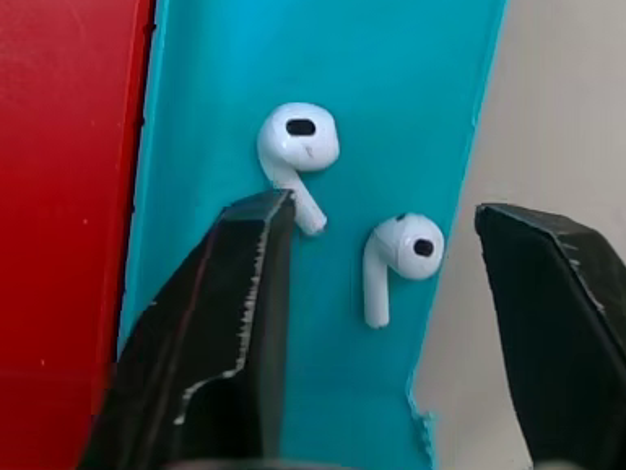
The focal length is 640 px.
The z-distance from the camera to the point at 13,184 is 136 mm.
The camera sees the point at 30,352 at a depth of 151 mm.
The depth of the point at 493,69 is 144 mm.
